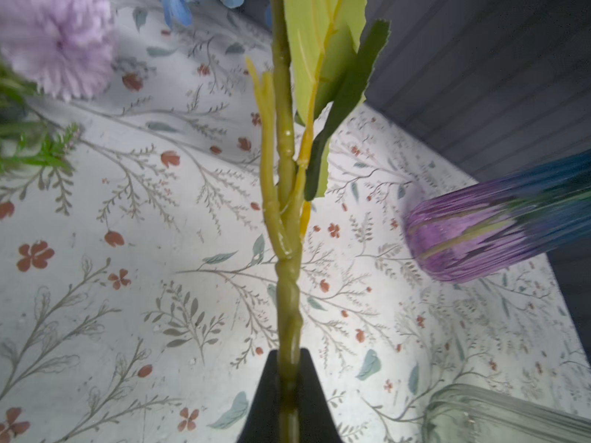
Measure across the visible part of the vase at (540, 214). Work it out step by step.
Actual size ≈ 7.6 cm
Opposite edges: (522, 171), (554, 247)
Apparent size = √((554 - 522)² + (247 - 171)²) = 82 px
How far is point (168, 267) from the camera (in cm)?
17.8
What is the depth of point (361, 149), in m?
0.353
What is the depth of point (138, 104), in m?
0.211
